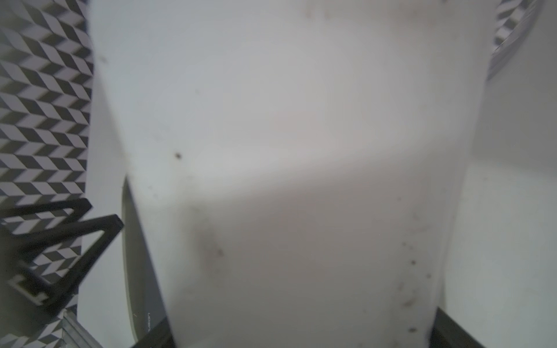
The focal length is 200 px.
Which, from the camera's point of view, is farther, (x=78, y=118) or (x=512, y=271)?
(x=78, y=118)

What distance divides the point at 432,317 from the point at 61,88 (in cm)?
64.6

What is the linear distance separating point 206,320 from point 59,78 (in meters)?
0.592

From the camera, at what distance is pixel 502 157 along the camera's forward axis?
0.530ft

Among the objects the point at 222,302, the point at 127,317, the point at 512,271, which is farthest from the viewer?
the point at 127,317

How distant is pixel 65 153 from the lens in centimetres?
42.9

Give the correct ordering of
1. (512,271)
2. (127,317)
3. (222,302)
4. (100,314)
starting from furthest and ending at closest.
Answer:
(100,314) → (127,317) → (512,271) → (222,302)

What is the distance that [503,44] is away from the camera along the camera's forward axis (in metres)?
0.148

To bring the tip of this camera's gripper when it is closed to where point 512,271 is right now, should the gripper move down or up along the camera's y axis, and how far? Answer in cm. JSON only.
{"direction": "down", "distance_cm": 2.1}

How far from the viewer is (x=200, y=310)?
0.203 feet

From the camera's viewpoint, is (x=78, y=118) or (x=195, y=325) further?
(x=78, y=118)

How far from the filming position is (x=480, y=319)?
16.9 centimetres

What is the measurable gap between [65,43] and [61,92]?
0.089 m

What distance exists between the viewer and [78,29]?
395mm

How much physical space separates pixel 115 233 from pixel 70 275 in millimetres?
41

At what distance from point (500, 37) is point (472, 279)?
0.185 m

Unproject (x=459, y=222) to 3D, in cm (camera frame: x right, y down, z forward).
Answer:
(15.4, 3.6, 17.3)

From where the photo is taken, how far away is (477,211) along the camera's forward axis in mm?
168

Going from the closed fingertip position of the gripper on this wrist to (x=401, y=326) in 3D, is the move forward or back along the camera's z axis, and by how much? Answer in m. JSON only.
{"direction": "back", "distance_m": 0.032}

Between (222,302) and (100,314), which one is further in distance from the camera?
(100,314)

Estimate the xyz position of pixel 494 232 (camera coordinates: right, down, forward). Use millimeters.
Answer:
(176, 43, 165)

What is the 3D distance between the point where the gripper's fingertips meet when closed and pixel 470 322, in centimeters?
18.9

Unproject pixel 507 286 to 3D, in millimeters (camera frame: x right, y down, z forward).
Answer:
(185, 84, 162)

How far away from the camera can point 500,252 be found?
16.3 centimetres

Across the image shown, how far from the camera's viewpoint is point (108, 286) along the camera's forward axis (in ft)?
1.281

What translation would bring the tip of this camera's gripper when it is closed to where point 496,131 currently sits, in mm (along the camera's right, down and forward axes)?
(171, -88, 68)
